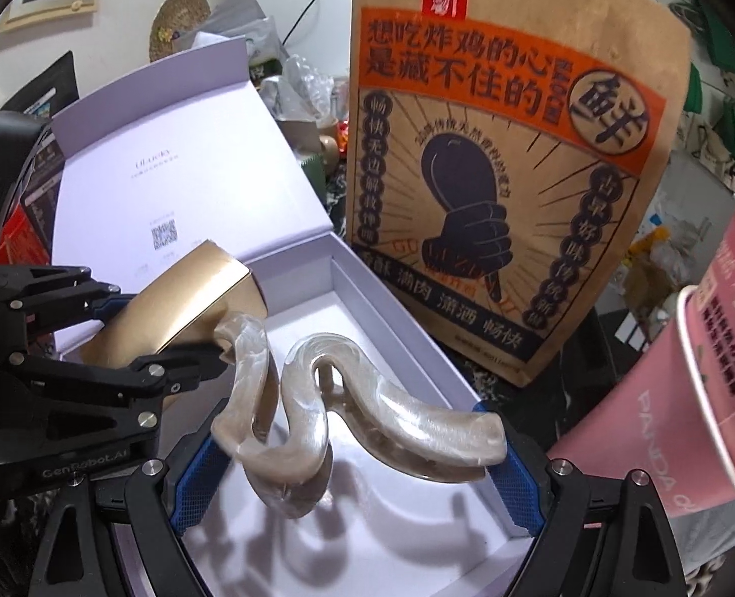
**Question:** what depth is pixel column 306, row 330 at
Measure in cm.
**Answer:** 21.6 centimeters.

**Question:** How much distance separates the camera from pixel column 237, row 228 in cm?
**Answer:** 18.9 centimeters.

**Question:** So how far away from us is pixel column 256, row 235 in this picture in cm?
**Answer:** 19.0 centimeters.

**Question:** Tell me which of pixel column 318, row 565 and pixel column 151, row 187 is more distant from the lens.
**Answer:** Pixel column 151, row 187.

